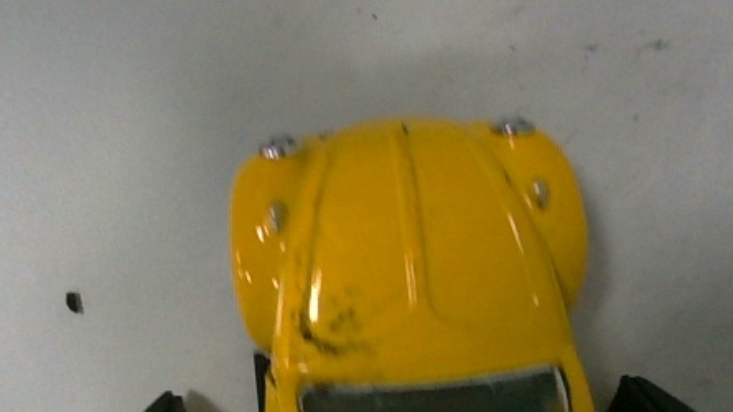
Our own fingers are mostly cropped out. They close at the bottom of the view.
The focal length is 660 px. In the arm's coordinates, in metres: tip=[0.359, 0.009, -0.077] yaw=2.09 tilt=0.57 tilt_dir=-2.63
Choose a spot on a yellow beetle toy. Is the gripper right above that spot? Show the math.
Yellow beetle toy: at (427, 379)
Spot straight below the gripper: (369, 402)
Gap right in the picture: about 0.005 m
Gap up in the picture: about 0.006 m
Picture right, in the arm's axes = (cos(yaw), sin(yaw)) = (cos(2.09), sin(2.09)) = (-0.496, 0.868)
Picture up, in the arm's axes = (-sin(yaw), cos(yaw)) = (-0.868, -0.496)
Move = gap right * picture right + gap up * picture up = 0.005 * (-0.496, 0.868) + 0.006 * (-0.868, -0.496) = (-0.008, 0.001) m
New position = tip + move = (0.359, 0.009) + (-0.008, 0.001) = (0.351, 0.010) m
Distance to move = sqrt((-0.008)^2 + 0.001^2) = 0.008 m
Lined up (within 0.02 m)? 0.008 < 0.02, so yes
